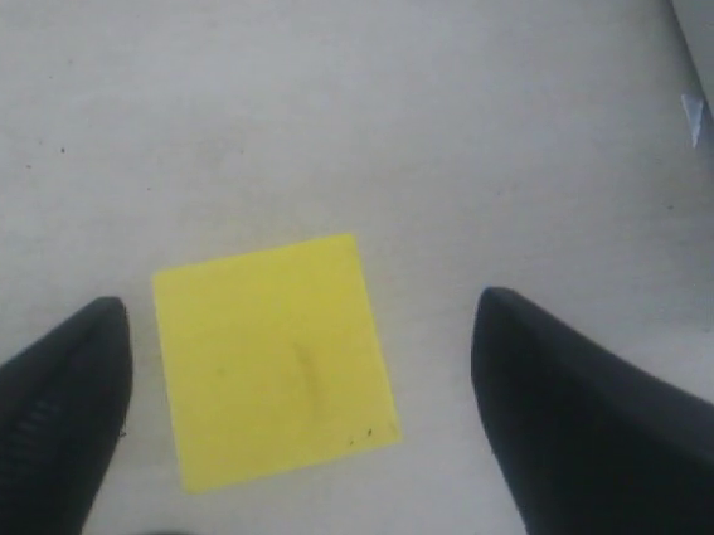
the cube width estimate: 2 inches
